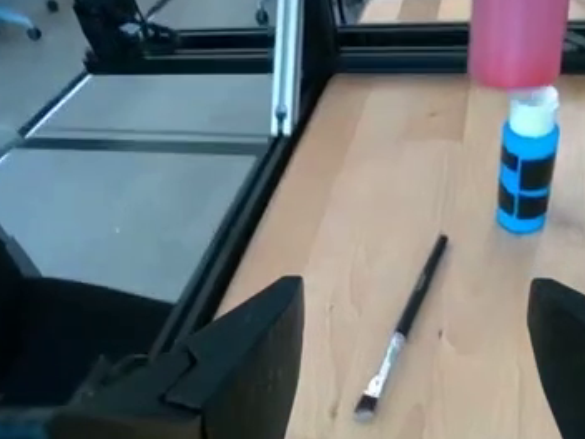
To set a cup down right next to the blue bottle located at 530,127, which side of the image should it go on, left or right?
right
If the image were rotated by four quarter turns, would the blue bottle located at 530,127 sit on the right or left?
right
